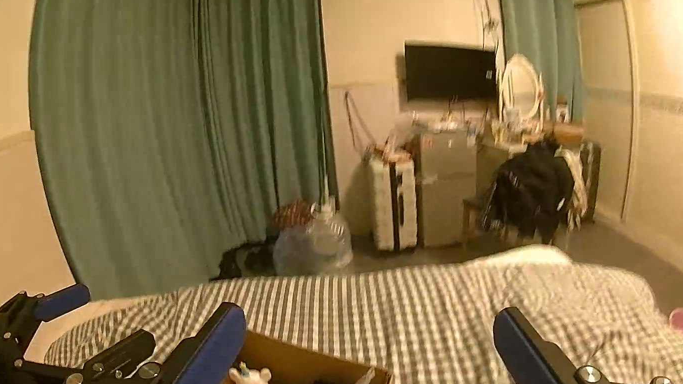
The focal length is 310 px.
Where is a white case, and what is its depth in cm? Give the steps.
Pixel: (391, 182)
Edges: (371, 205), (415, 202)
Span in pixels = √((415 - 371)² + (205 - 202)²) = 44 px
Real span ≈ 28.9 cm
Depth = focal length · real span / span in pixels = 310 · 28.9 / 44 = 203.6 cm
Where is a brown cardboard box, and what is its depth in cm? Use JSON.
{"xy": [294, 367], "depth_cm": 35.0}
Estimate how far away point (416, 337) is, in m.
0.462
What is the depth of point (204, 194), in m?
1.950
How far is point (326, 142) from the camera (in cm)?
224.1
